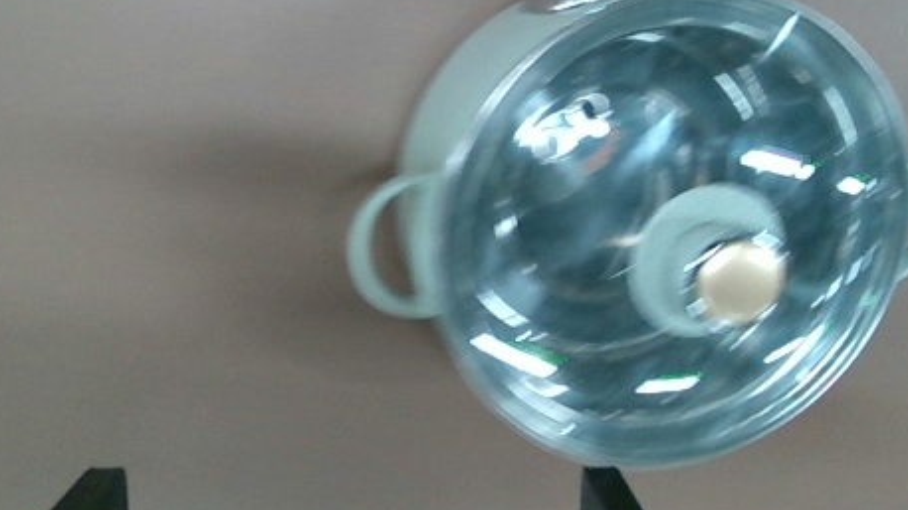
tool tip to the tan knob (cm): 20.4
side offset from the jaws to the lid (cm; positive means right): +12.5
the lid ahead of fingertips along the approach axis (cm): 16.0
